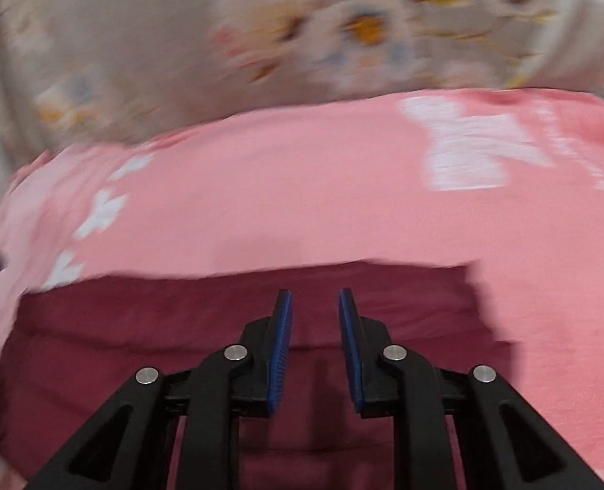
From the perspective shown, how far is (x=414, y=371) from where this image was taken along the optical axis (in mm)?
70

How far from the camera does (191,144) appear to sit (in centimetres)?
50.3

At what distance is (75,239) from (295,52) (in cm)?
49.8

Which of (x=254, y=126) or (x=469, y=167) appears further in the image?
(x=254, y=126)

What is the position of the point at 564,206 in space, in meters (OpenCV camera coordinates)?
(0.317, -0.038, 0.250)

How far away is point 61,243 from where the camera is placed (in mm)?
406

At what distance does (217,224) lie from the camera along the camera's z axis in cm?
36.4

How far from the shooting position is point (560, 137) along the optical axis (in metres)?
0.36

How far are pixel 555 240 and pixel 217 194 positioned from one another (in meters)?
0.43

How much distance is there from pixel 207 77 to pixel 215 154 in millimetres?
151

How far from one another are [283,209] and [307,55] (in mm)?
288

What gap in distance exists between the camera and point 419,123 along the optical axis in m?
0.42

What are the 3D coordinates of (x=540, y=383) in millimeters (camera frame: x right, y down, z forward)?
(175, 110, 149)

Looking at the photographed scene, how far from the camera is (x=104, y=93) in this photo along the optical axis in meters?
0.46

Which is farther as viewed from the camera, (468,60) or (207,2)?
(468,60)

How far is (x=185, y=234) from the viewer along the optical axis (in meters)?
0.36

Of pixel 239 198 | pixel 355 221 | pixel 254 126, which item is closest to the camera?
pixel 355 221

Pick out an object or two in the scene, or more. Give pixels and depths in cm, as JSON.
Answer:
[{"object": "floral bedsheet", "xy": [170, 27], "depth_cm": 35.3}]
